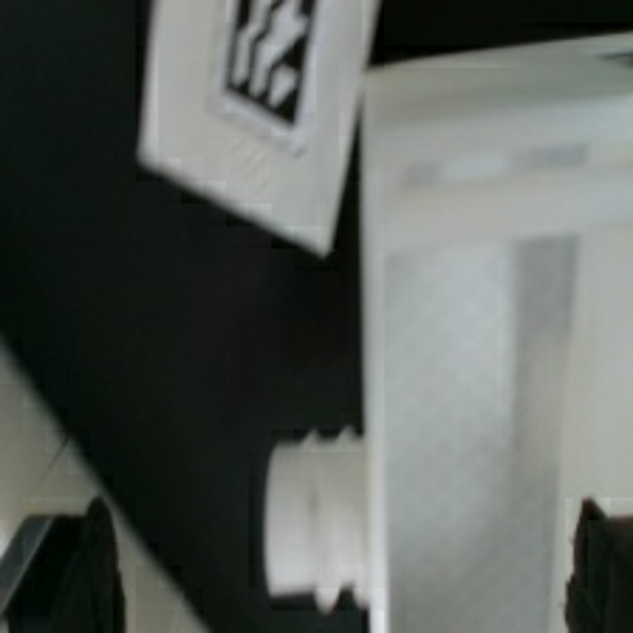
3D dist the spot at pixel (436,66) to the spot at pixel (241,298) - 69 millimetres.
3D dist the spot at pixel (128,433) to the spot at pixel (535,546) - 138 millimetres.
3D dist the spot at pixel (258,216) to the spot at pixel (162,495) - 70 millimetres.
camera range to the spot at pixel (258,216) - 124 millimetres.
camera range to the spot at pixel (128,433) - 151 millimetres.
